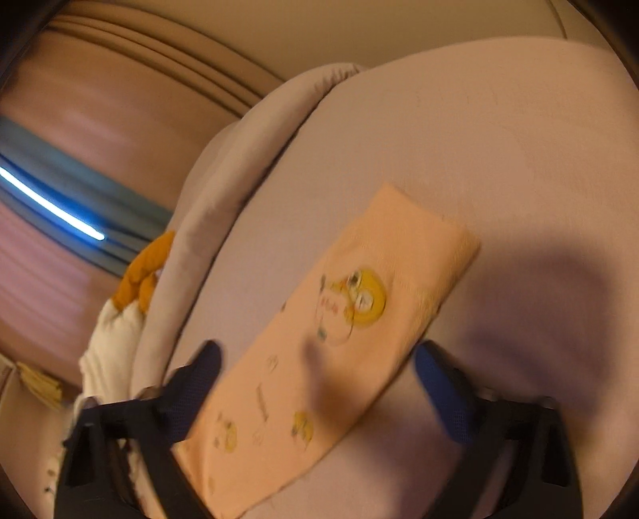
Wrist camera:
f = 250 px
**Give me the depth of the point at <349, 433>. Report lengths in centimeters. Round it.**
The point at <349, 433> sits about 11 centimeters away.

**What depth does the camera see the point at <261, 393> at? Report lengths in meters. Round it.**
I'd estimate 0.18 meters.

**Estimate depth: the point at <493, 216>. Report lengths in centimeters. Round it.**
Its depth is about 9 centimeters.

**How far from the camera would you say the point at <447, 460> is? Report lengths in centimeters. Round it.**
The camera is 7 centimeters from the point at <447, 460>.

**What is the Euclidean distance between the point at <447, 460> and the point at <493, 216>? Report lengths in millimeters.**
Close to 111 millimeters.

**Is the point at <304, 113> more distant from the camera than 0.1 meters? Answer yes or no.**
yes

